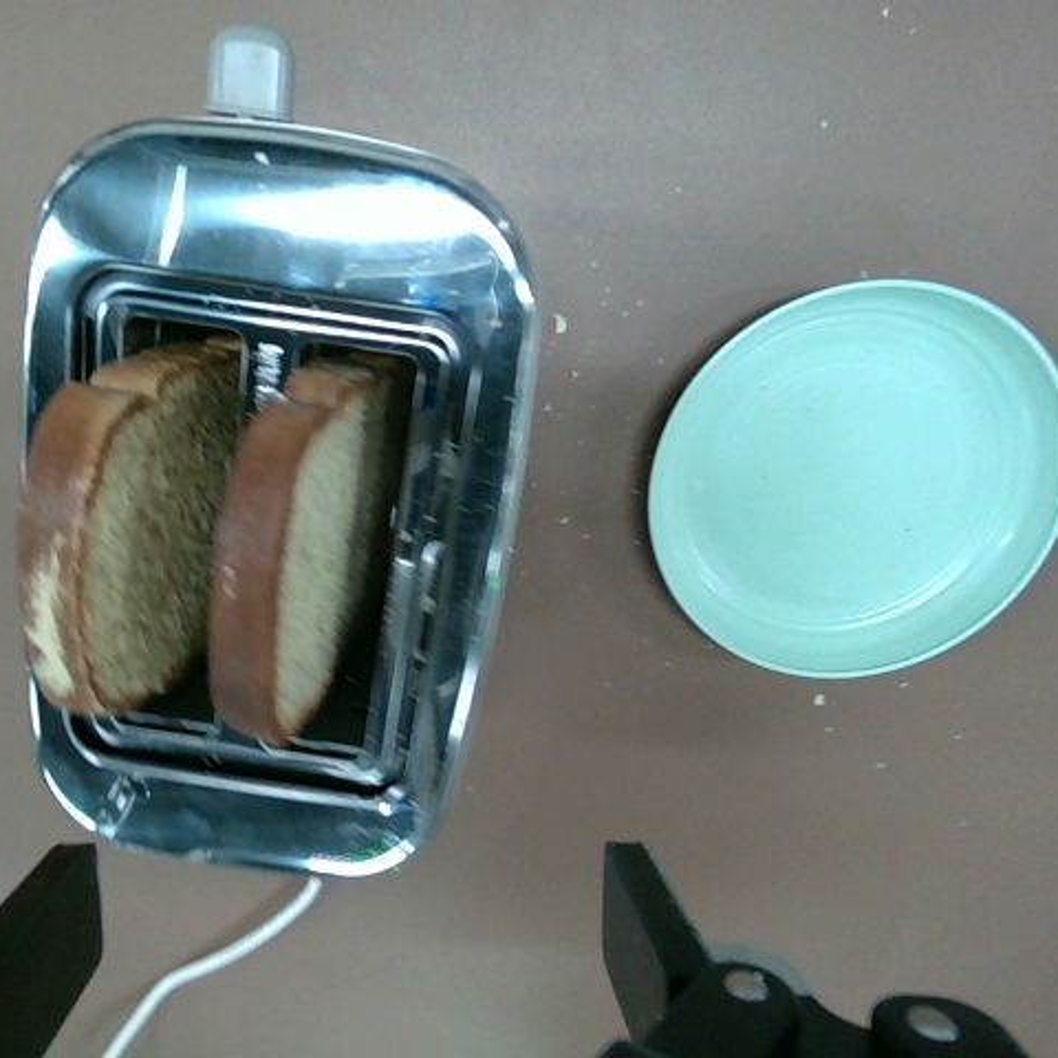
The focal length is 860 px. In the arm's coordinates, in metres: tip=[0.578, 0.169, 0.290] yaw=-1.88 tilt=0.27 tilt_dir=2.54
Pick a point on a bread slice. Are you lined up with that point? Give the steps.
Bread slice: at (128, 450)
Where the gripper would land: (404, 609)
Error right in the image ≈ -0.070 m
Error up in the image ≈ 0.061 m
Image right, in the arm's axes = (cos(yaw), sin(yaw)) = (cos(-1.88), sin(-1.88)) = (-0.304, -0.953)
Image up, in the arm's axes = (-sin(yaw), cos(yaw)) = (0.953, -0.304)
Move = error right × image right + error up × image up = -0.070 × (-0.304, -0.953) + 0.061 × (0.953, -0.304) = (0.079, 0.048) m
New position = tip + move = (0.578, 0.169) + (0.079, 0.048) = (0.657, 0.217) m
Length of the move = √(0.079² + 0.048²) = 0.092 m
Lined up (within 0.02 m)? 0.092 ≥ 0.02, so no
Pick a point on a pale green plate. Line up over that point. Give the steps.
Pale green plate: at (865, 474)
Where the gripper would land: (404, 609)
Error right in the image ≈ 0.217 m
Error up in the image ≈ -0.005 m (as if seen from straight overhead; perspective puts the point's pixel above the landing spot)
Image right, in the arm's axes = (cos(yaw), sin(yaw)) = (cos(-1.88), sin(-1.88)) = (-0.304, -0.953)
Image up, in the arm's axes = (-sin(yaw), cos(yaw)) = (0.953, -0.304)
Move = error right × image right + error up × image up = 0.217 × (-0.304, -0.953) + (-0.005) × (0.953, -0.304) = (-0.071, -0.205) m
New position = tip + move = (0.578, 0.169) + (-0.071, -0.205) = (0.507, -0.036) m
Length of the move = √((-0.071)² + (-0.205)²) = 0.217 m
Lined up already (within 0.02 m)? 0.217 ≥ 0.02, so no
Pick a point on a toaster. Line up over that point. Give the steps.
Toaster: at (241, 221)
Where the gripper would land: (404, 609)
Error right in the image ≈ -0.043 m
Error up in the image ≈ 0.118 m
Image right, in the arm's axes = (cos(yaw), sin(yaw)) = (cos(-1.88), sin(-1.88)) = (-0.304, -0.953)
Image up, in the arm's axes = (-sin(yaw), cos(yaw)) = (0.953, -0.304)
Move = error right × image right + error up × image up = -0.043 × (-0.304, -0.953) + 0.118 × (0.953, -0.304) = (0.126, 0.005) m
New position = tip + move = (0.578, 0.169) + (0.126, 0.005) = (0.704, 0.174) m
Length of the move = √(0.126² + 0.005²) = 0.126 m
Lined up already (within 0.02 m)? 0.126 ≥ 0.02, so no
